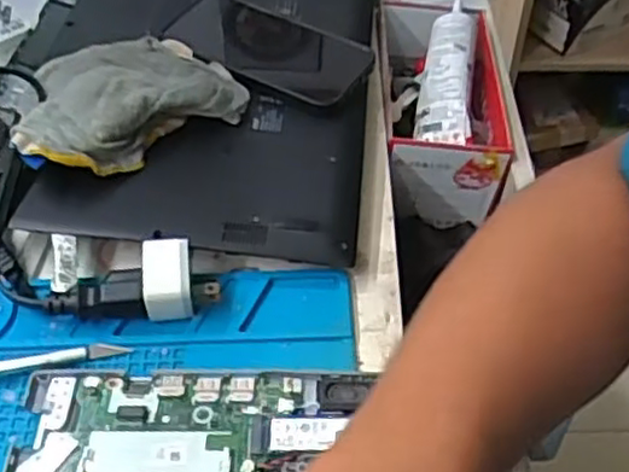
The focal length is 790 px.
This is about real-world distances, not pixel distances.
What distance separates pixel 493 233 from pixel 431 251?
0.20 metres

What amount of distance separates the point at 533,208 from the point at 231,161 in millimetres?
211

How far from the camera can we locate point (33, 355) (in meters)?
0.44

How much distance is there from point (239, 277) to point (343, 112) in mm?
137

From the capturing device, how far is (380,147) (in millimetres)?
559

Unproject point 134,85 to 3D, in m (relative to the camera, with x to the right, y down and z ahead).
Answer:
(-0.117, -0.098, 0.515)

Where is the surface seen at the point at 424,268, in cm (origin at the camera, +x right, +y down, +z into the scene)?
(7.5, 2.2, 54.4)

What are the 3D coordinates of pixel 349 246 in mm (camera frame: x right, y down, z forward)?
(21, 6, 471)

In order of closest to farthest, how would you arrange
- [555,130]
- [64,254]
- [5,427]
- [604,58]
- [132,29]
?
[5,427] < [64,254] < [132,29] < [604,58] < [555,130]

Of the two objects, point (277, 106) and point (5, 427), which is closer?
point (5, 427)

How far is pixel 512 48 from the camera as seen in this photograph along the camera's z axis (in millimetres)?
1206

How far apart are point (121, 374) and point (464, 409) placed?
0.21 m

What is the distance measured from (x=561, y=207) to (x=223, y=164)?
0.22 metres

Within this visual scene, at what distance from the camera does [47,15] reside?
0.66 meters

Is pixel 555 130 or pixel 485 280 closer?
pixel 485 280

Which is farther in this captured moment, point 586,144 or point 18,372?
point 586,144

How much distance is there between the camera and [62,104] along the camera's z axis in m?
0.49

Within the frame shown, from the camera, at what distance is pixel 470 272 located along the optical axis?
1.152ft

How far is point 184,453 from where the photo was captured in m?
0.39

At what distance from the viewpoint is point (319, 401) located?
40.9 centimetres

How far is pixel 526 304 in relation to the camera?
32.7 cm

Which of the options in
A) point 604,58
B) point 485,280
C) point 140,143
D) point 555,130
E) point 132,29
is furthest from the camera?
point 555,130

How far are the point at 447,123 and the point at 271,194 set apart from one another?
7.14 inches
